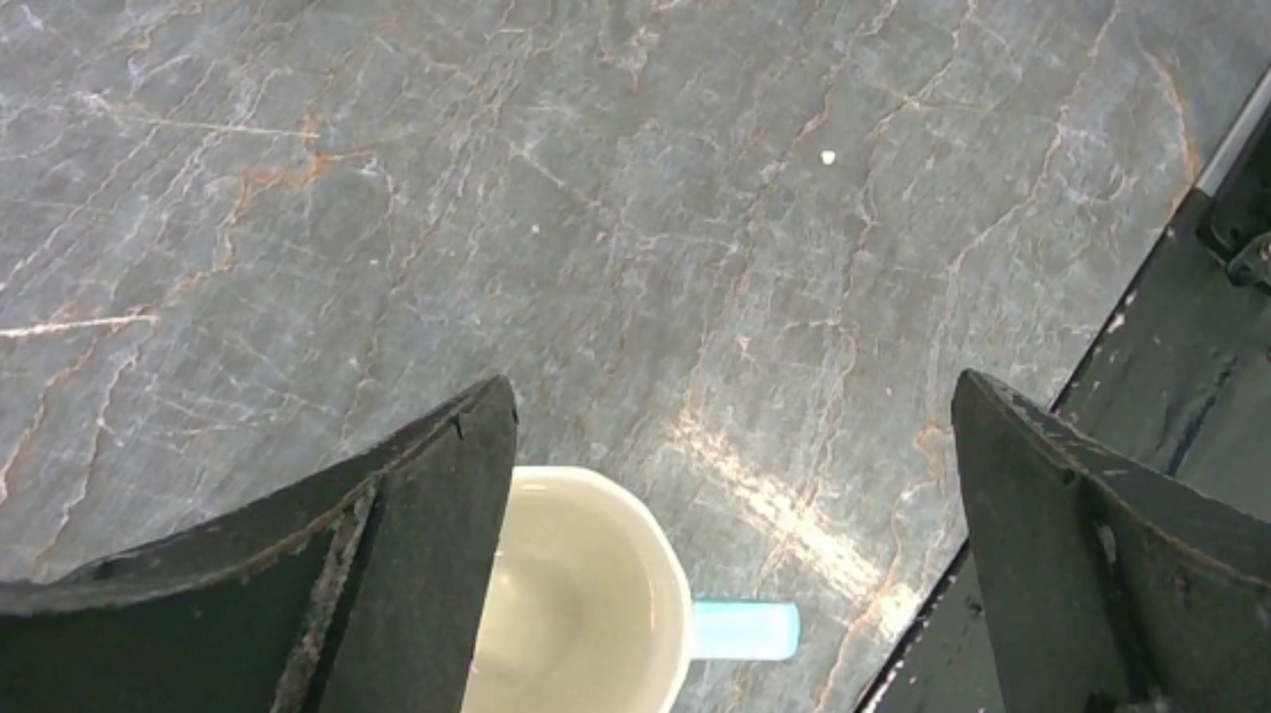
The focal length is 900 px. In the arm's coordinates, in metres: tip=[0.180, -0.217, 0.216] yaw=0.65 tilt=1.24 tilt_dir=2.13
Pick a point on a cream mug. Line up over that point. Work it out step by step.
Cream mug: at (590, 631)
Going straight down, the gripper lands at: (614, 515)
Offset right in the picture ~ -0.012 m
Offset up in the picture ~ -0.040 m
Picture right, in the arm's axes = (cos(yaw), sin(yaw)) = (cos(0.65), sin(0.65)) = (0.796, 0.605)
Picture up, in the arm's axes = (-sin(yaw), cos(yaw)) = (-0.605, 0.796)
Move = offset right * picture right + offset up * picture up = -0.012 * (0.796, 0.605) + (-0.040) * (-0.605, 0.796) = (0.015, -0.039) m
Goal = tip + move = (0.180, -0.217) + (0.015, -0.039) = (0.195, -0.256) m
Distance to move = sqrt(0.015**2 + (-0.039)**2) = 0.042 m
Lined up already (within 0.02 m)? 0.042 >= 0.02, so no
